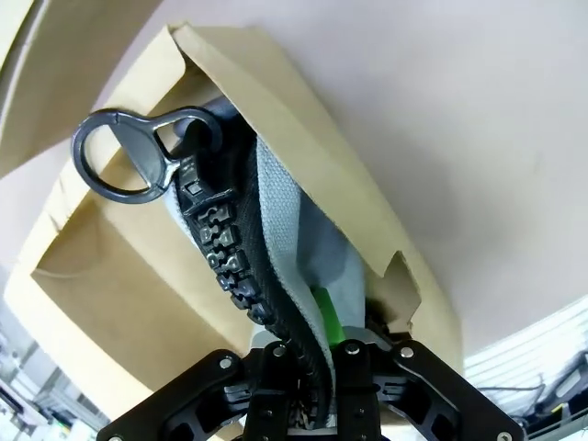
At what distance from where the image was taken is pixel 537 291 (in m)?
0.197

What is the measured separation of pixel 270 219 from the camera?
10.3 cm

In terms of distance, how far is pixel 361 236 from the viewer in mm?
116

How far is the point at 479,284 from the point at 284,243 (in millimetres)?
167

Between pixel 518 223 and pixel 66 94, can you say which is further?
pixel 518 223

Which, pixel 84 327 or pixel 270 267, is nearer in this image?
pixel 270 267

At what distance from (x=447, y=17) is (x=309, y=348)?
0.158 meters

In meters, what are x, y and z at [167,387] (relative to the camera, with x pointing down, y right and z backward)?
(0.049, -0.038, -0.089)

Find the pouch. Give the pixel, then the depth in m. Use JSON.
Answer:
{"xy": [281, 216], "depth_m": 0.104}

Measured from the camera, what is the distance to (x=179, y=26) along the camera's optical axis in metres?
0.084

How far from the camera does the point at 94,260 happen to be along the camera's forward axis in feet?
0.694

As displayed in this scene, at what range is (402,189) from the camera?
18.1cm

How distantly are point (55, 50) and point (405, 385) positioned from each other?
187 mm

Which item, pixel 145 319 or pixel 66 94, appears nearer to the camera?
pixel 66 94

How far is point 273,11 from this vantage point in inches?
5.61

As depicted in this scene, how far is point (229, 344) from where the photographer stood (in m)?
0.274

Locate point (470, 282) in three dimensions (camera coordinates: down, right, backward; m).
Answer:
(0.038, 0.121, -0.204)

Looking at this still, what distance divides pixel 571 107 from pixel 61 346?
38.2 cm

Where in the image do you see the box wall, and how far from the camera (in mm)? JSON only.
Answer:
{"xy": [302, 155], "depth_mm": 104}
